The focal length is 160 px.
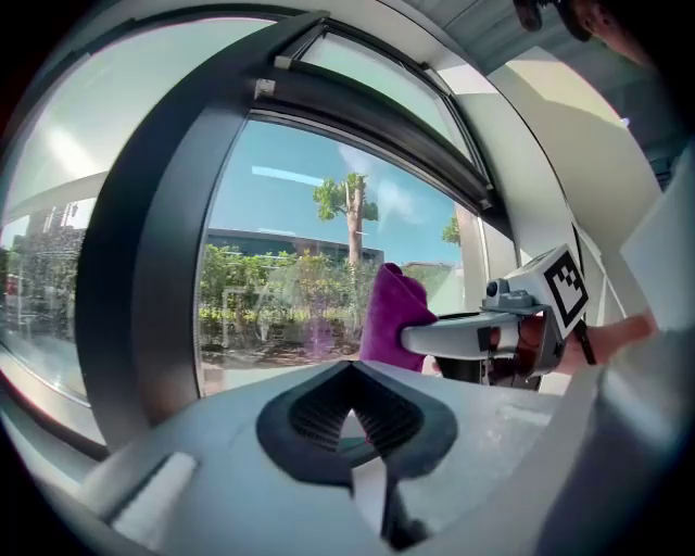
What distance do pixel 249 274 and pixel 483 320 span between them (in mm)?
315

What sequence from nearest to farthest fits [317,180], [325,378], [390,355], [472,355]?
1. [325,378]
2. [472,355]
3. [390,355]
4. [317,180]

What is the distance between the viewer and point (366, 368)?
3.72 inches

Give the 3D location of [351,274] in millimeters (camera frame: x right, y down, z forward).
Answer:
(-1, -15, 359)

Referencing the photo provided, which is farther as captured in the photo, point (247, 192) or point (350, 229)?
point (350, 229)

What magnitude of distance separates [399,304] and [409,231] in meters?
0.365

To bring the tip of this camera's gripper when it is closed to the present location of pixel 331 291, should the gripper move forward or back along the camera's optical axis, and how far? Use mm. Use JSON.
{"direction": "forward", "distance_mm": 224}

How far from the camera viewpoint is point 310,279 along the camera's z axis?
0.310m

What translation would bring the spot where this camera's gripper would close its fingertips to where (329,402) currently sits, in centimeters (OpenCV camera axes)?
(-2.1, 1.6, -3.0)

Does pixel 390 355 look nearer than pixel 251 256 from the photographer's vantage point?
Yes

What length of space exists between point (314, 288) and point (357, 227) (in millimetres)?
169

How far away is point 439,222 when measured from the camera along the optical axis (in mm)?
517

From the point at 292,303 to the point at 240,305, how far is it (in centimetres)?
9.1

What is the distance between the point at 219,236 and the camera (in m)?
0.218

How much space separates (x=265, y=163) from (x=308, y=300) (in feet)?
0.920

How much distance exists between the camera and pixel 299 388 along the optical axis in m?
0.070

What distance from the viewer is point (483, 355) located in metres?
0.102

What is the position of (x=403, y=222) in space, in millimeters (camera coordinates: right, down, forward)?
(145, -166, 436)

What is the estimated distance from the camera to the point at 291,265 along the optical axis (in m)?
0.291

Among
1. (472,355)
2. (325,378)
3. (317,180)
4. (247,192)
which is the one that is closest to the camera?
(325,378)

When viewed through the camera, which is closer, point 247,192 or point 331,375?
point 331,375

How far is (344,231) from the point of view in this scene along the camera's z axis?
1.143 ft

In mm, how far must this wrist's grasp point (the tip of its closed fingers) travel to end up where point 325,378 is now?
36

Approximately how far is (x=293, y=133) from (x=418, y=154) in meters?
0.336

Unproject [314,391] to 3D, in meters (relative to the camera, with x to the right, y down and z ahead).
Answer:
(-0.018, 0.054, 0.071)

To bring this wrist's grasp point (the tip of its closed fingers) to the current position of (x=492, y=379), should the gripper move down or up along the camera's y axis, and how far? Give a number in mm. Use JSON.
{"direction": "down", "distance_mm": 42}

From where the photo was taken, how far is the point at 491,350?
0.335ft
